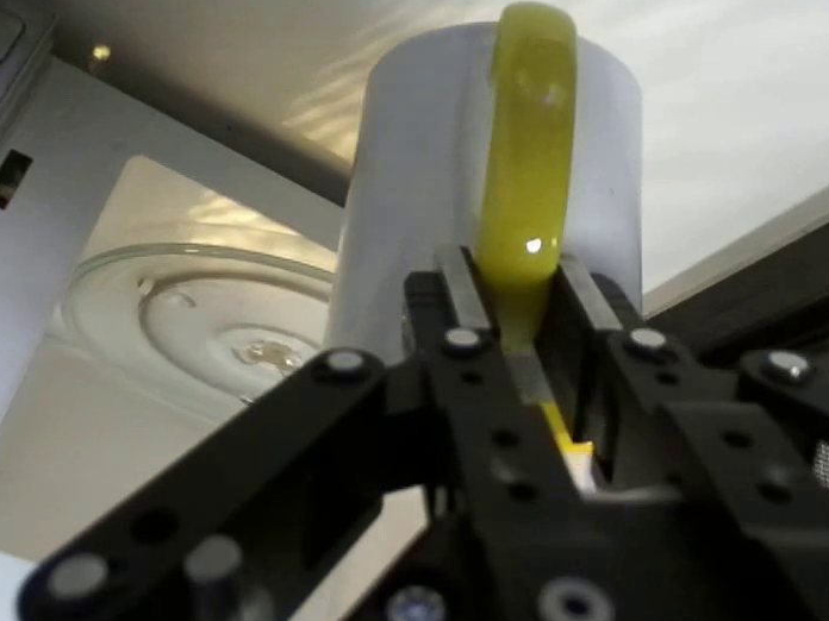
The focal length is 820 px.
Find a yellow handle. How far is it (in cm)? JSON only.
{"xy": [525, 202], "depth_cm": 15.5}
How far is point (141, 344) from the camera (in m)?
0.532
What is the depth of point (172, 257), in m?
0.437
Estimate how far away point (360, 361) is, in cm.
12.1
